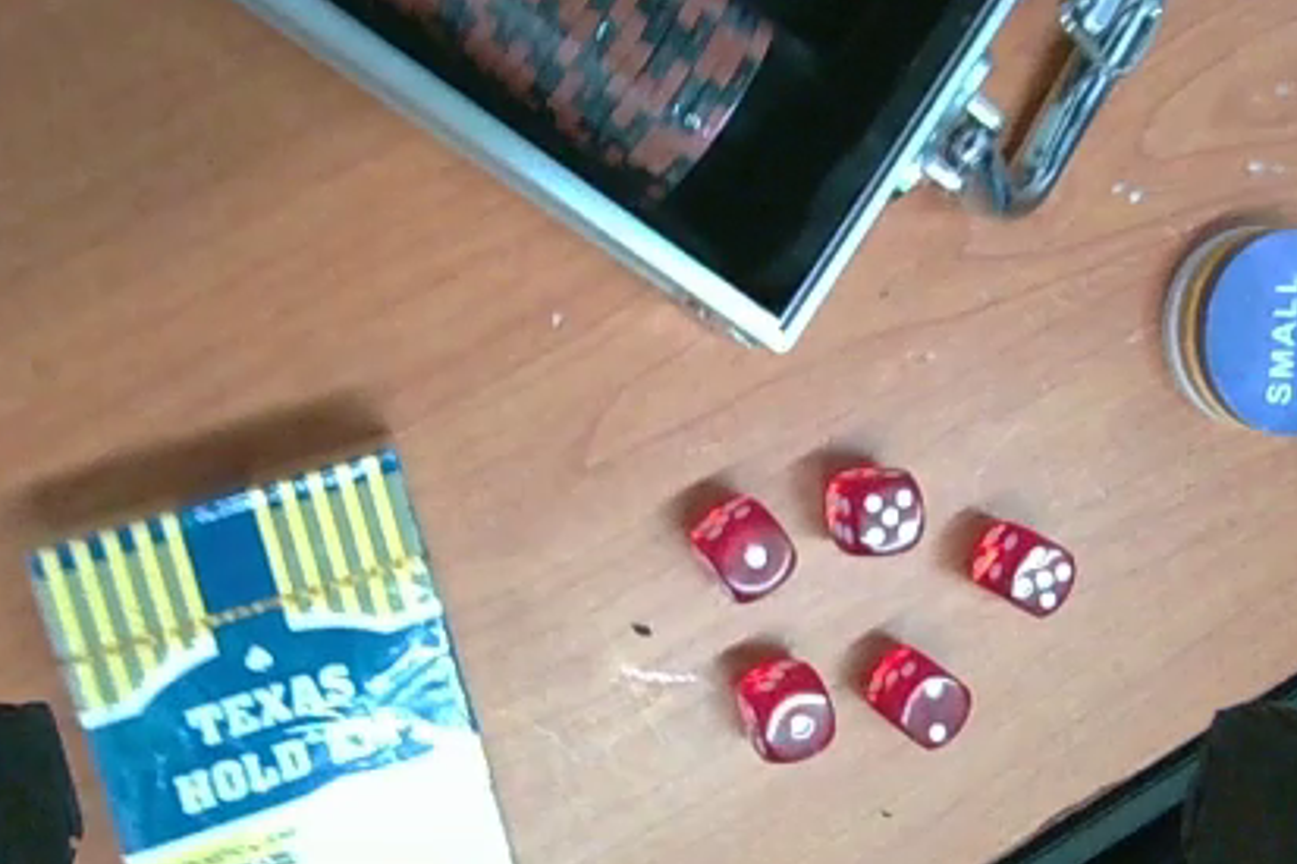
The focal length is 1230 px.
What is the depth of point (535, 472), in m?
0.25
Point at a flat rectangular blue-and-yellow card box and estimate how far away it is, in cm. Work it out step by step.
Position in the image: (271, 721)
Opposite edges: (103, 791), (461, 671)
Size in the image = √((461 − 103)² + (791 − 671)²) = 378 px
Actual size ≈ 6.4 cm
Depth = focal length × actual size ÷ size in the image = 1230 × 6.4 ÷ 378 = 20.8 cm
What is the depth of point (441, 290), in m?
0.24
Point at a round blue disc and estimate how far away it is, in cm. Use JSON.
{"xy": [1273, 325], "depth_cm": 27.5}
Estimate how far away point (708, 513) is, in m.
0.25
